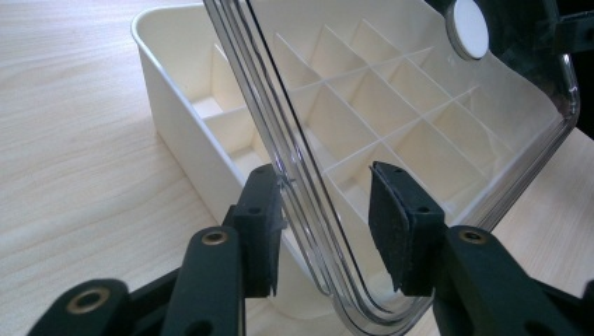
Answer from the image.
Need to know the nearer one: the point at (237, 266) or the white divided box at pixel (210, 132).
the point at (237, 266)
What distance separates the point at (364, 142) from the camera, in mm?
221mm
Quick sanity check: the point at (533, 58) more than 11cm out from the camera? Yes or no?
yes
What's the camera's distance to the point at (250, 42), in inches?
3.3in
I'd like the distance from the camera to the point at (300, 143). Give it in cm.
9.1cm
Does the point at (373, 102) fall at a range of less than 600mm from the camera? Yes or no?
yes
